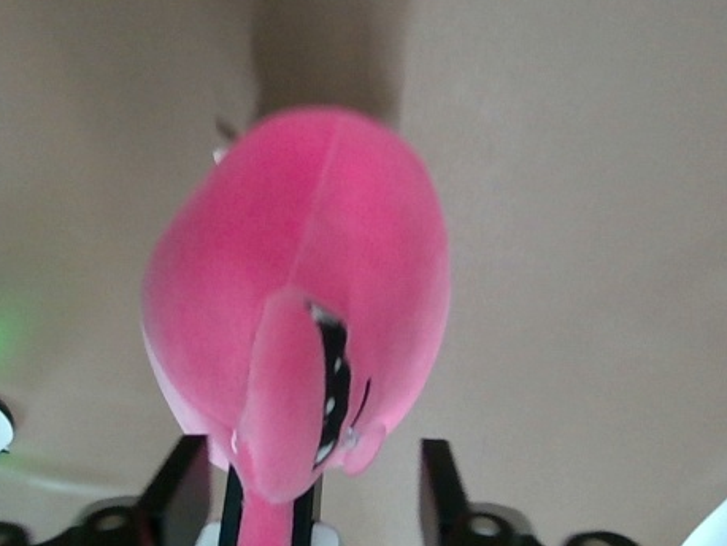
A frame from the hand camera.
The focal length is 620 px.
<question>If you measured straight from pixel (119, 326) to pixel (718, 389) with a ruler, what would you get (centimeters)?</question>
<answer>Around 65.6 cm, point to point.</answer>
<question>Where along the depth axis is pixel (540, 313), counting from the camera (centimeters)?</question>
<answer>Roughly 61.3 cm from the viewpoint.</answer>
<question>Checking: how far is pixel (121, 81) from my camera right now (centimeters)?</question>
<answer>Roughly 49.8 cm.</answer>
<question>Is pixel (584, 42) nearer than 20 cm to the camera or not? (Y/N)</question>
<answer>N</answer>
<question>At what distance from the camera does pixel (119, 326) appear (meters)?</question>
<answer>Maybe 0.692 m.</answer>
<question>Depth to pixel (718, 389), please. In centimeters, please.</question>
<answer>Depth: 65.5 cm.</answer>
